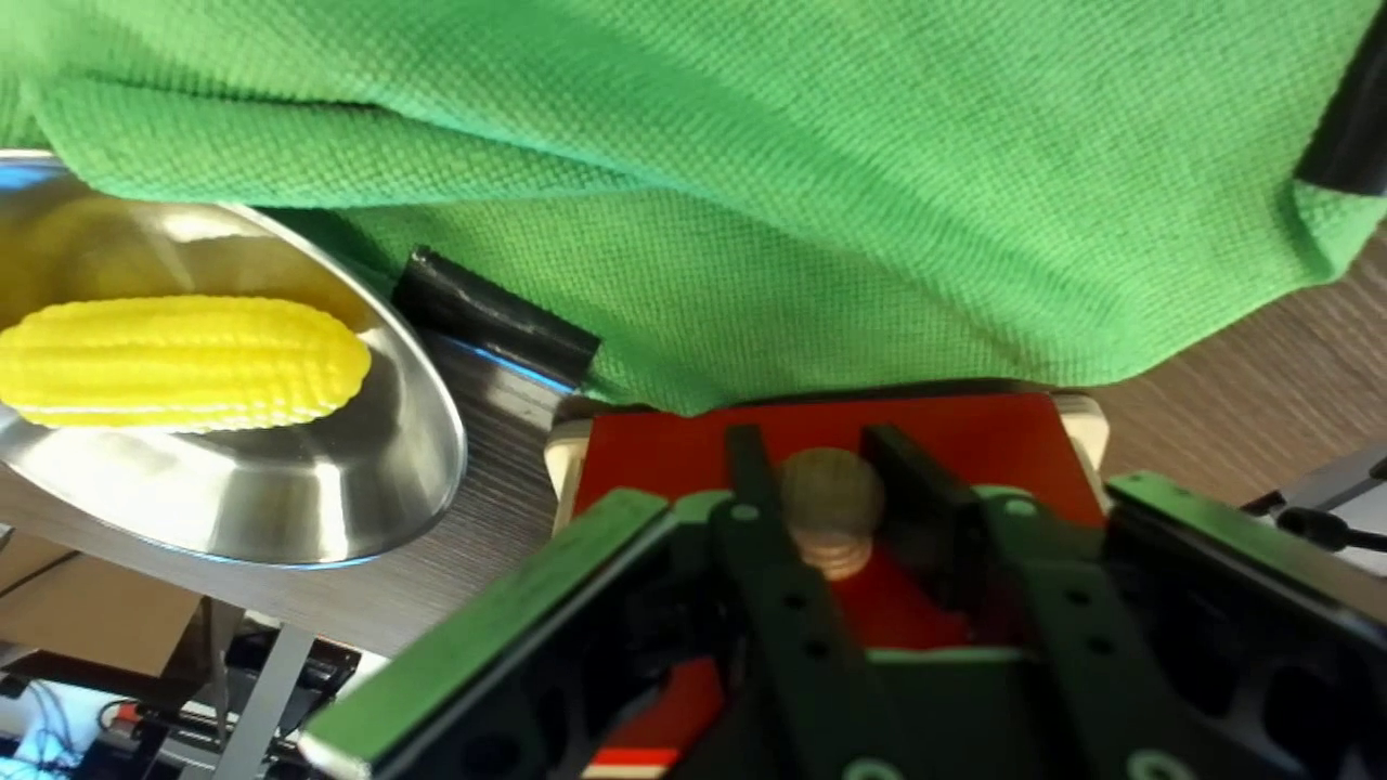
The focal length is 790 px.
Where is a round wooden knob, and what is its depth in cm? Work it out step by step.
Pixel: (831, 492)
Opposite edges: (825, 447), (844, 579)
Size in the image = sqrt((844 - 825)**2 + (579 - 447)**2) = 133 px
Physical size ~ 2.8 cm
Distance = focal length * physical size / size in the image = 790 * 2.8 / 133 = 16.6 cm
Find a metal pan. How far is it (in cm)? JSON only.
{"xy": [423, 478], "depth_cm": 22.2}
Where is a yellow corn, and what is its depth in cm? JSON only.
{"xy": [184, 362], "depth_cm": 18.1}
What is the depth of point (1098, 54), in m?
0.148
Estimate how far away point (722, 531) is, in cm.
12.2
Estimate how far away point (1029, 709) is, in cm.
8.9
